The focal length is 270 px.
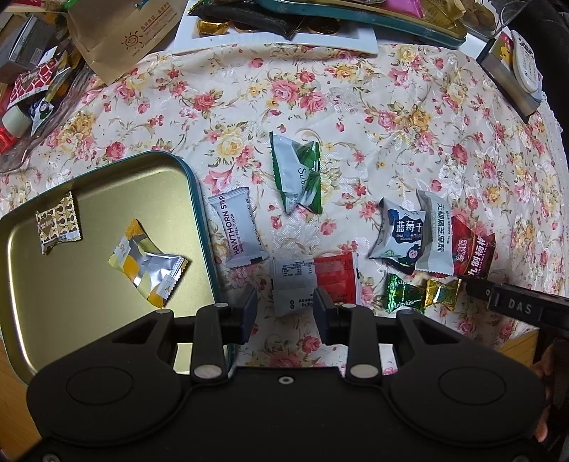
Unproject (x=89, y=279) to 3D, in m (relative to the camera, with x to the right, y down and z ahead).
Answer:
(-0.200, 0.048, 0.210)

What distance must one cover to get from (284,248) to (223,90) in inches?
6.54

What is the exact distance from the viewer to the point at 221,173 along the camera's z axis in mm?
228

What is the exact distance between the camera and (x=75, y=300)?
0.207 metres

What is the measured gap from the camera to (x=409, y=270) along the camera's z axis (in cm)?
22.2

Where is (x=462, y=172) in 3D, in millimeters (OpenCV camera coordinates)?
(192, -65, 239)

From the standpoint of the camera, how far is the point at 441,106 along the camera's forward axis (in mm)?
242

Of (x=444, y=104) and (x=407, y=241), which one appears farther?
(x=444, y=104)

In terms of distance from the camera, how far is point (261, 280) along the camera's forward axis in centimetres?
22.2

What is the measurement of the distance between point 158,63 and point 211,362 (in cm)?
29.2

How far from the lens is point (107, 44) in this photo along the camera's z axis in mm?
179

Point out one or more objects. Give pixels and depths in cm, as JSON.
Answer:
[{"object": "crowded tray", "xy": [356, 21], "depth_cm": 21.9}, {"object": "tin", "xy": [198, 199], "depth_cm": 20.0}]

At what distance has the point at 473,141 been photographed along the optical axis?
0.245 m

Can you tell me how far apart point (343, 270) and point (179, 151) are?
183 mm

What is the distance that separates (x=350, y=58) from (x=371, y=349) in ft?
0.939

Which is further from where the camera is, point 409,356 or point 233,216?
point 233,216

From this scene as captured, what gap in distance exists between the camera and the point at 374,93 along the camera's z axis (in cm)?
24.2
